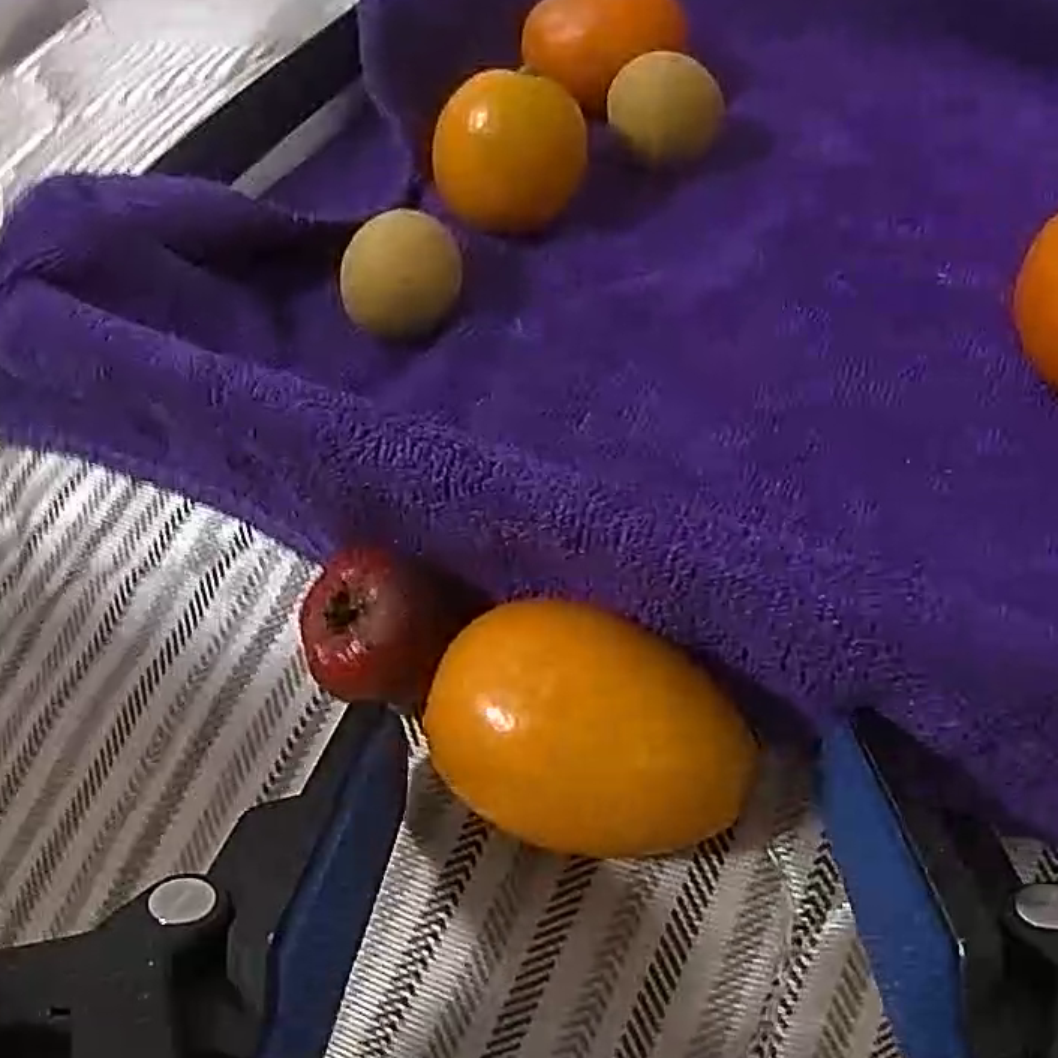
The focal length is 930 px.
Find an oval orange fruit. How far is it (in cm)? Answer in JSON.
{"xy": [586, 724], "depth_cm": 10.1}
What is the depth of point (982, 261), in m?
0.173
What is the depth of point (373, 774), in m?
0.101
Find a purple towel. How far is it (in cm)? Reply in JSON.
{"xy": [818, 399], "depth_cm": 15.4}
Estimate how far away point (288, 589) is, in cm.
14.8
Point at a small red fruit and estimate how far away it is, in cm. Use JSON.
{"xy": [364, 627], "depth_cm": 12.2}
